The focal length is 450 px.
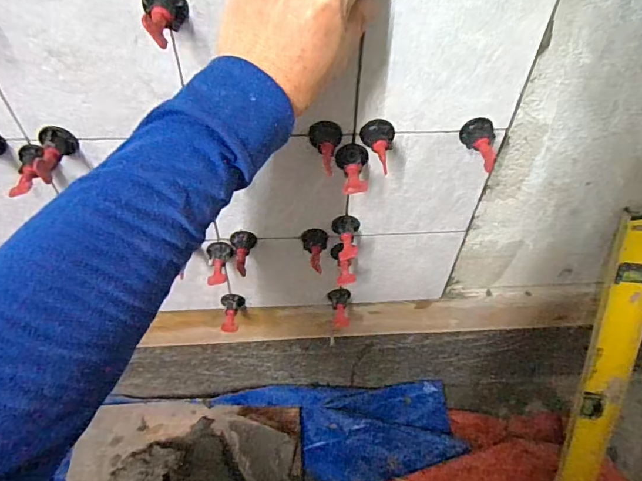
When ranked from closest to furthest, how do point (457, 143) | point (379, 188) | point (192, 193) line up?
1. point (192, 193)
2. point (457, 143)
3. point (379, 188)

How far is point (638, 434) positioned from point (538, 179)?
758 millimetres

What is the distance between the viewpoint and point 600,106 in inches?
17.85

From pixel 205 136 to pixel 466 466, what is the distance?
826mm

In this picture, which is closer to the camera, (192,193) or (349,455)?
(192,193)

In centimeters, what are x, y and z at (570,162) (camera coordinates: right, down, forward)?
(28.0, -8.9, 50.6)

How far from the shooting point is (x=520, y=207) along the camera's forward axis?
557 mm

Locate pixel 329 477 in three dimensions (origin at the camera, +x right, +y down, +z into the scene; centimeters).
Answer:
(1.7, 45.0, 86.6)

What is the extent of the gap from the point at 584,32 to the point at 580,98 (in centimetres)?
7.2

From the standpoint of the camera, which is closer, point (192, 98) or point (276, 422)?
point (192, 98)

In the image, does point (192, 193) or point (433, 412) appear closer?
point (192, 193)

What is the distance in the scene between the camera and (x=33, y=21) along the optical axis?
0.334m

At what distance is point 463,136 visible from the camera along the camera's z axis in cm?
43.4

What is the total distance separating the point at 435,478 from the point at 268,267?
55.6cm

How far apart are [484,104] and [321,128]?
0.502 ft

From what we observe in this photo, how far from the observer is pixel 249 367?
841mm

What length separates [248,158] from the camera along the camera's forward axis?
268mm

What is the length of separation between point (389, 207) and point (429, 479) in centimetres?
58.8

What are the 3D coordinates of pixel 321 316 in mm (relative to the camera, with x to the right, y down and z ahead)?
(1, 112, 668)

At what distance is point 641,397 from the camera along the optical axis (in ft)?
3.195

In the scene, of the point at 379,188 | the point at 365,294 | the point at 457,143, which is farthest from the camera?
the point at 365,294

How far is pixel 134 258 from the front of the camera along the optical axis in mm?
223

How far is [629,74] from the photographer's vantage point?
1.408 ft
